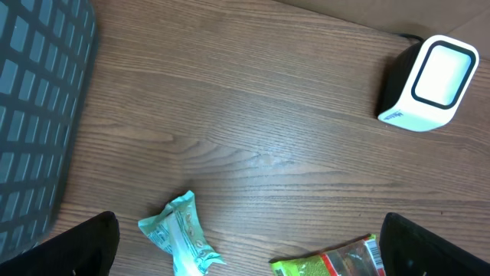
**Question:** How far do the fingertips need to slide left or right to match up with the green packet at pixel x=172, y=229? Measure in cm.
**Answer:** left: 9

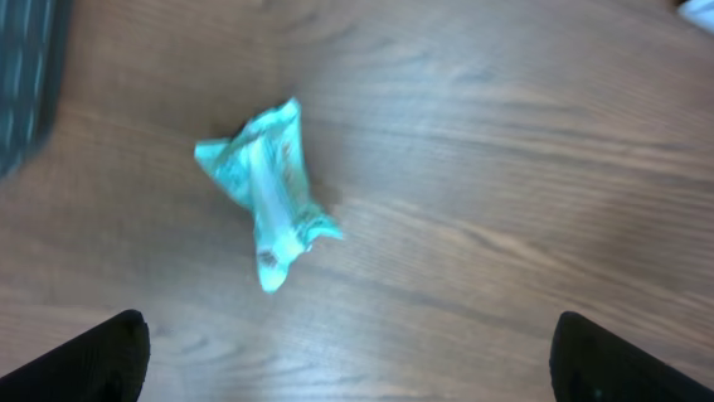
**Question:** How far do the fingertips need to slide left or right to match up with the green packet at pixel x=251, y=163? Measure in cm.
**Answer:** left: 6

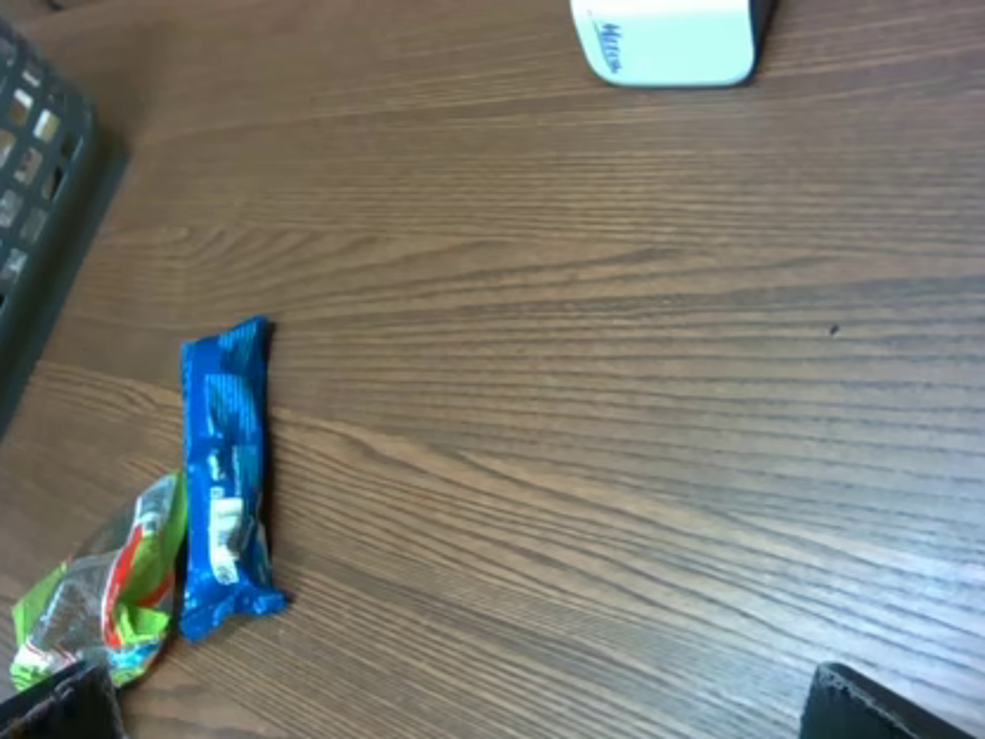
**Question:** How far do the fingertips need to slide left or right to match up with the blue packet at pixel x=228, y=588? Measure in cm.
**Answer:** left: 12

